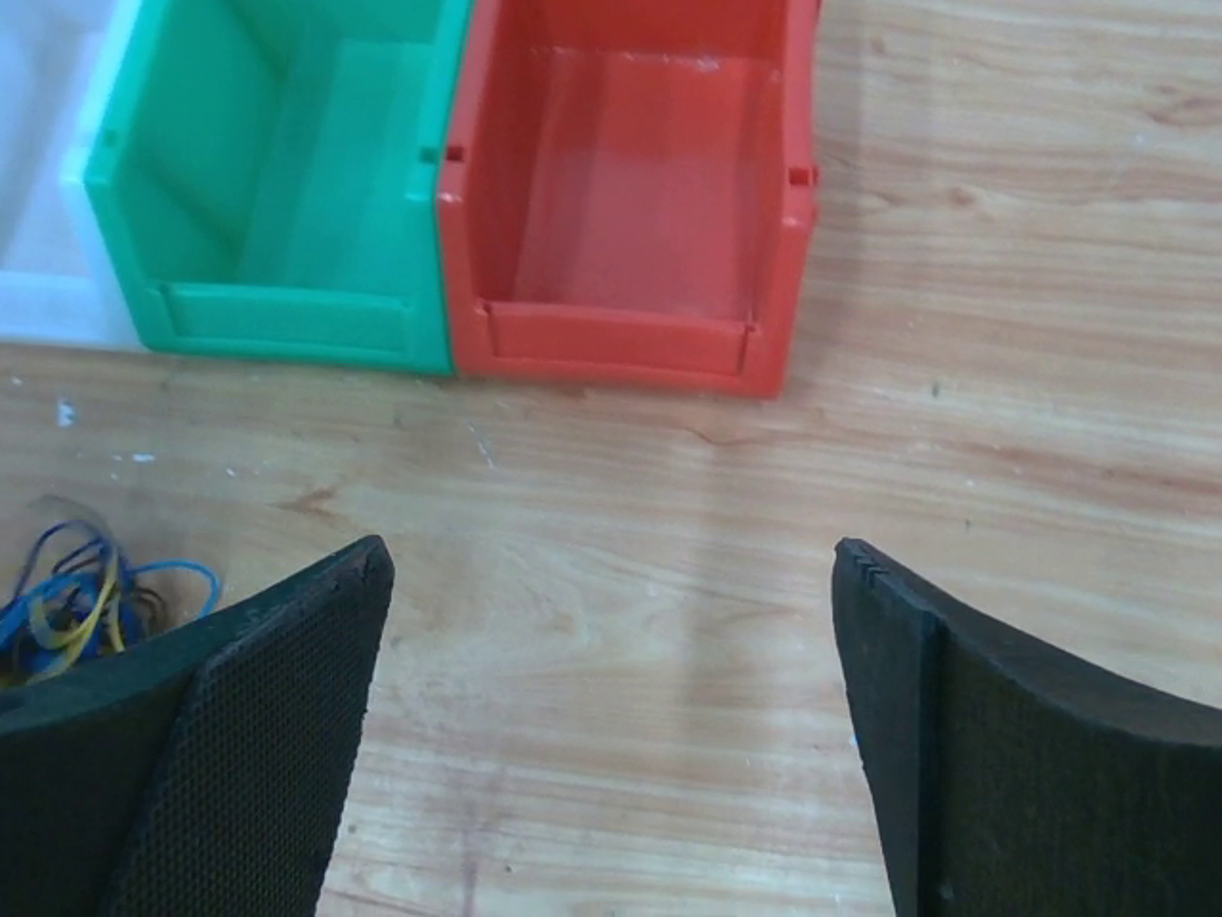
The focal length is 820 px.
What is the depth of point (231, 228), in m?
0.343
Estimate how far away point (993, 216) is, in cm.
34.2
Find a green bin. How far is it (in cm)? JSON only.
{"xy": [262, 163], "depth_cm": 36.0}
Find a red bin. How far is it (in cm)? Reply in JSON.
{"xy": [627, 172], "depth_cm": 35.4}
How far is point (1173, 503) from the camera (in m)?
0.306
